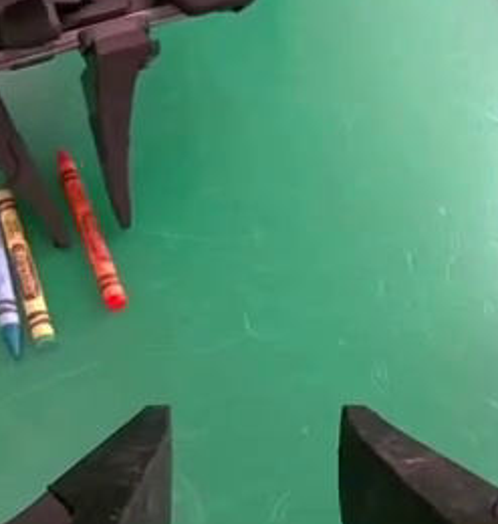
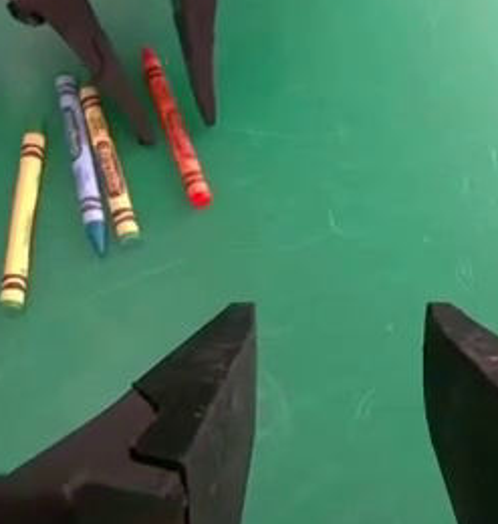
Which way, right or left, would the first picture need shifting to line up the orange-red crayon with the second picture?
Right.
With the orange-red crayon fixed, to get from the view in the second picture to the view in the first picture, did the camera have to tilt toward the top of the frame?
Yes.
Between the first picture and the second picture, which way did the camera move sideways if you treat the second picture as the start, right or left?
Right.
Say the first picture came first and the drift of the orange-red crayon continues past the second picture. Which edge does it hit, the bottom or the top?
The top.
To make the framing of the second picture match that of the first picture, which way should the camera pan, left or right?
Right.
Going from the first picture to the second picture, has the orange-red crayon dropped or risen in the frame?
Risen.
